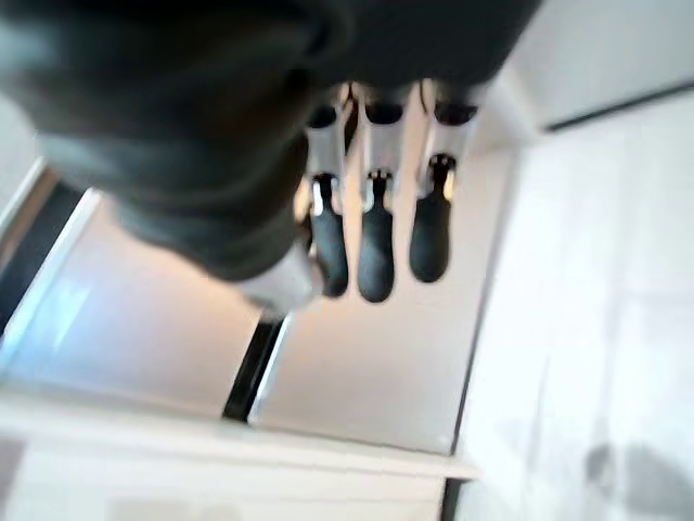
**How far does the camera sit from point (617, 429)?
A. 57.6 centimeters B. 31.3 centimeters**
A

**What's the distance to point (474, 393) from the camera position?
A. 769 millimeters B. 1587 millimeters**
A

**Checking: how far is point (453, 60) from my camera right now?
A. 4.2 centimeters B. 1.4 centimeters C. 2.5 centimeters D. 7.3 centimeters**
D

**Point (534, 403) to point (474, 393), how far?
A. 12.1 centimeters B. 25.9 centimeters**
A

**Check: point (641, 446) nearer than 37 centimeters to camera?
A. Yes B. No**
B

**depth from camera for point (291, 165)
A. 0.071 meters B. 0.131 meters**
A

